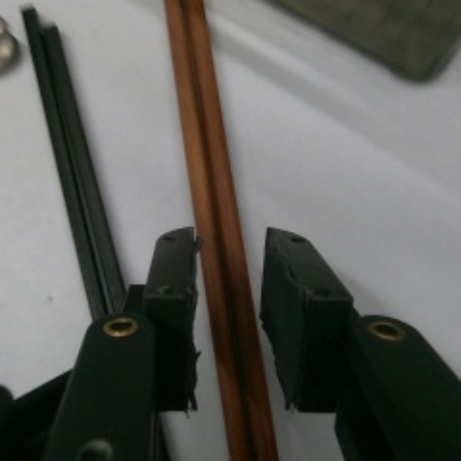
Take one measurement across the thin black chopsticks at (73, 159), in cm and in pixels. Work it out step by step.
Actual span ≈ 1.1 cm
Endpoints: (57, 163), (89, 156)
Span in pixels = sqrt((89 - 57)^2 + (163 - 156)^2) = 33 px
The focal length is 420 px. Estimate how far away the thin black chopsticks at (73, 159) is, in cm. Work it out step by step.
Depth = focal length * actual span / span in pixels = 420 * 1.1 / 33 = 14.0 cm
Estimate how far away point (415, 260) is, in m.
0.128
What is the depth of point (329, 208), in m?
0.135
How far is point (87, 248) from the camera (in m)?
0.129
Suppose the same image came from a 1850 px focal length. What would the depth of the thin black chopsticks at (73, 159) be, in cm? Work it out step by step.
Depth = focal length * actual span / span in pixels = 1850 * 1.1 / 33 = 61.7 cm
